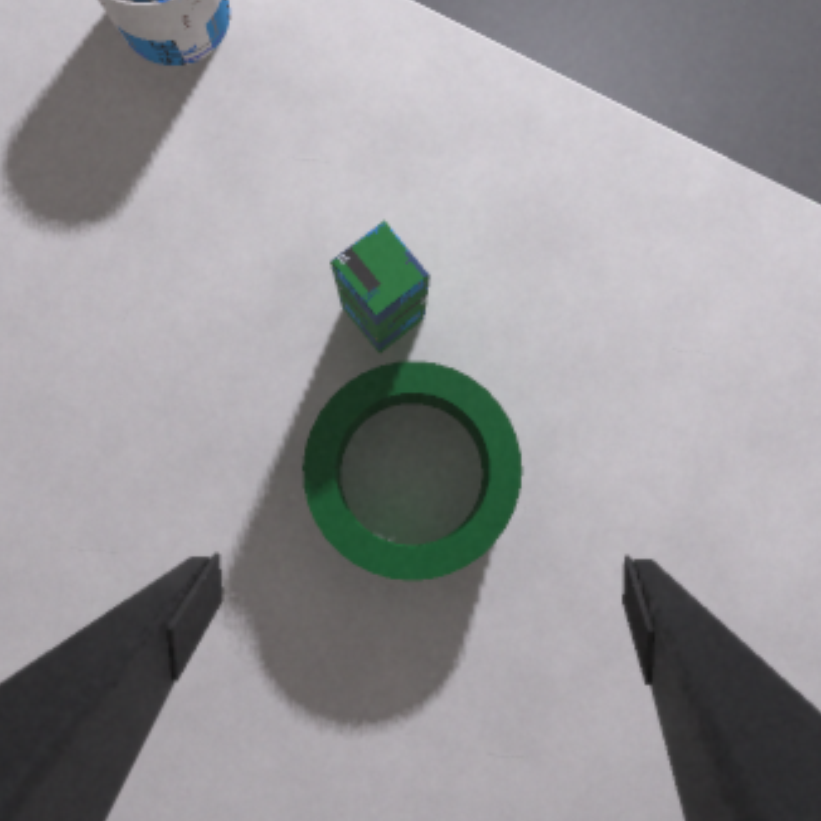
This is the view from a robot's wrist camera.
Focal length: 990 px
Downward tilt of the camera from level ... 84 deg
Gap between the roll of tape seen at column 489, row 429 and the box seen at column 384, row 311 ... 14 millimeters
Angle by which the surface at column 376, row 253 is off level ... 0 deg
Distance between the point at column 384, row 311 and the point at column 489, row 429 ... 87 millimeters
